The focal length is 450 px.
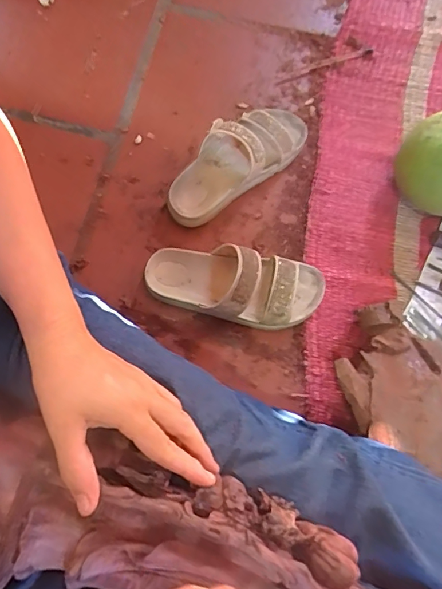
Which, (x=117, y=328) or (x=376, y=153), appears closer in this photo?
(x=117, y=328)

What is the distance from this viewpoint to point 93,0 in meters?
0.681

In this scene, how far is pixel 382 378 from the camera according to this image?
1.708 ft

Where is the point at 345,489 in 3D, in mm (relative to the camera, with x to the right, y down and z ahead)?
(103, 161, 405)

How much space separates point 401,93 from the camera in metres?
0.694

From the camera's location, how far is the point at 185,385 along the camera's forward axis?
39.3 centimetres

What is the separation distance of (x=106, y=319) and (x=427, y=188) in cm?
44.6

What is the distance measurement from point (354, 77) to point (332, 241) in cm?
27.6

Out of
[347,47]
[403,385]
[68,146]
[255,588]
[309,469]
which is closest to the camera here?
[255,588]

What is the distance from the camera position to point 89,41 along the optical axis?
0.666 m

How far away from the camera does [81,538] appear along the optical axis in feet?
1.055

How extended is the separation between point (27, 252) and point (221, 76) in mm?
492

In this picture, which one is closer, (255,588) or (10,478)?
(10,478)

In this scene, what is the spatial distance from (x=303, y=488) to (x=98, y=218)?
1.392ft

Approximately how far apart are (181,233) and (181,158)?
11.7cm

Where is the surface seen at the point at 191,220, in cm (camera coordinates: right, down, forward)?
(-4.1, -10.1, 60.1)

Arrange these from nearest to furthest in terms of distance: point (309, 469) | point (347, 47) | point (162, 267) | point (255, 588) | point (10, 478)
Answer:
point (10, 478) < point (255, 588) < point (309, 469) < point (162, 267) < point (347, 47)

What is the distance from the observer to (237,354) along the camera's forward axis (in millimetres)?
598

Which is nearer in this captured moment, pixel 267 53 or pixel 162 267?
pixel 162 267

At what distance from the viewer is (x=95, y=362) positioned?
1.083 feet

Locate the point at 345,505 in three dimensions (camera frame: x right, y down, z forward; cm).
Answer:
(10.1, 17.1, 39.8)

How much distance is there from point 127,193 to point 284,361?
1.037 feet

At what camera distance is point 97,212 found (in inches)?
24.36
